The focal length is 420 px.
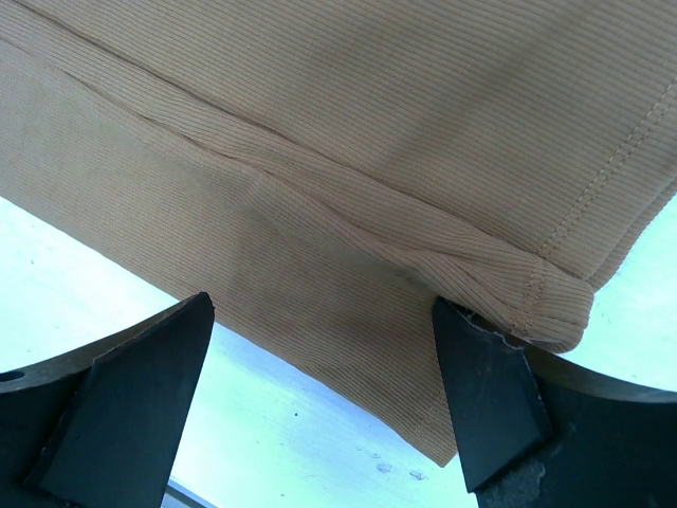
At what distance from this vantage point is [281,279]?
0.164 metres

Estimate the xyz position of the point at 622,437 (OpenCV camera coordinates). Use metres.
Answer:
(0.036, 0.022, 0.051)

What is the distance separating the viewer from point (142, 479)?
0.099 meters

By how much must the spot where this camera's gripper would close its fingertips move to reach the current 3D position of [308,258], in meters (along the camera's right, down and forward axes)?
(-0.005, -0.017, 0.007)

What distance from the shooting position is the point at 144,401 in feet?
0.325

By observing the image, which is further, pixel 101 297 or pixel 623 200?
pixel 101 297

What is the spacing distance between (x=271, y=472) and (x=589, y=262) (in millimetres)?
188

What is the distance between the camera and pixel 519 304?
12.9cm

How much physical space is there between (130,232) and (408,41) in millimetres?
135

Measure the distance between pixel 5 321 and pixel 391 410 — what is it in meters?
0.231

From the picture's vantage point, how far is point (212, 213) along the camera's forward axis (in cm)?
16.3

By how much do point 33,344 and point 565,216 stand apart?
28.2 cm

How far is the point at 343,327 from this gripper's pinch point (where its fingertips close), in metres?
0.017

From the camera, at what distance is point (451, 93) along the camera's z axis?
0.122 meters

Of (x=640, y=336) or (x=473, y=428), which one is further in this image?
(x=640, y=336)

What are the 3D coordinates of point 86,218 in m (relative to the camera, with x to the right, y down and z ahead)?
(-0.112, -0.018, 0.181)

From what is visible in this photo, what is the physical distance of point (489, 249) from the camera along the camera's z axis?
5.12 inches

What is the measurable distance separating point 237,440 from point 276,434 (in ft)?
0.088

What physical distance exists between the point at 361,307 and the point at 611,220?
86 millimetres

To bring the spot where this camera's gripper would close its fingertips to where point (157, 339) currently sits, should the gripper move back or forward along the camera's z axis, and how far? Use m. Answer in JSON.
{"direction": "back", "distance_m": 0.044}

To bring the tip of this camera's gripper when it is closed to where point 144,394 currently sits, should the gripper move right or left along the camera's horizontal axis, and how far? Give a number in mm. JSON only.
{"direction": "left", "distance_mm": 41}

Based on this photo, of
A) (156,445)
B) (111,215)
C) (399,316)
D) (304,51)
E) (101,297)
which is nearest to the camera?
(156,445)

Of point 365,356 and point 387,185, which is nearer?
point 387,185

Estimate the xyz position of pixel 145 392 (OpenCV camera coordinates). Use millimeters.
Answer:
(-47, 32, 100)

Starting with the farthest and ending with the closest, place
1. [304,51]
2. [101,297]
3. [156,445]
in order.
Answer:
[101,297] → [304,51] → [156,445]

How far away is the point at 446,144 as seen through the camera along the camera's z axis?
0.129m

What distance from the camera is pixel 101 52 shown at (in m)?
0.149
